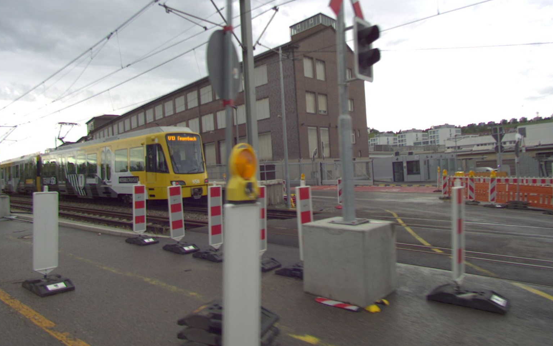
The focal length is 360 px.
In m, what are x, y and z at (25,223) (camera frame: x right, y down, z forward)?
(-8.60, 1.68, 12.18)

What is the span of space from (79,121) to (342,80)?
2671 cm

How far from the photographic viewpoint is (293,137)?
43.7 m

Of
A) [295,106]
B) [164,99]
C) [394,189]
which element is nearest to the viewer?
[394,189]

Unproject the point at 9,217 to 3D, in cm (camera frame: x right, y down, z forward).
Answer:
(-1067, 171, 1415)

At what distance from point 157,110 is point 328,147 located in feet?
121

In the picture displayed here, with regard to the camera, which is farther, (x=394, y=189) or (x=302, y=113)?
(x=302, y=113)

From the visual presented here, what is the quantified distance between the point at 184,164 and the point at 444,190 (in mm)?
17105

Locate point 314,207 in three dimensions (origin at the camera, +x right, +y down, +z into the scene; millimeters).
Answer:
(1846, 1616, 17189)

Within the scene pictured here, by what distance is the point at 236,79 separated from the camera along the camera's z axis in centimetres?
291

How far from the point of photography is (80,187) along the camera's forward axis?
72.8ft

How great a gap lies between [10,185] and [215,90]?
44065 millimetres

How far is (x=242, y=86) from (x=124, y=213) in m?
15.0

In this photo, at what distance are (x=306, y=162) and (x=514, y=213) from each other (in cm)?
2420

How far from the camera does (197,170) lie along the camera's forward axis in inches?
661

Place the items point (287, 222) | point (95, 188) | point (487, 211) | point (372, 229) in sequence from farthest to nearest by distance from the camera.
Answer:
point (95, 188) > point (487, 211) > point (287, 222) > point (372, 229)

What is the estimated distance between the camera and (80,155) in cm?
2214

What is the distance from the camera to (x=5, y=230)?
34.2 feet

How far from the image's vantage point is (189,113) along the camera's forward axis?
195 ft

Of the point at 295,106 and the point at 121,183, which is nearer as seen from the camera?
the point at 121,183

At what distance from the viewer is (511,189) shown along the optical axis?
1626cm

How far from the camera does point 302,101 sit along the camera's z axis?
4387 centimetres

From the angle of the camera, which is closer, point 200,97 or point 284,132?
point 284,132
